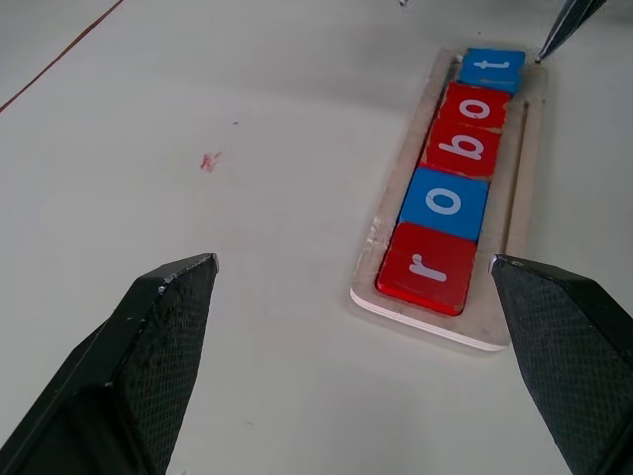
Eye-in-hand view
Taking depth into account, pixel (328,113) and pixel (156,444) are seventeen centimetres apart.
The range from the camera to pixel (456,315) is fourteen centimetres.
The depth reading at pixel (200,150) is nineteen centimetres.
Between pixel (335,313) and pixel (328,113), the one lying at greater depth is pixel (328,113).
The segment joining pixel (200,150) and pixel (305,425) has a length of thirteen centimetres.
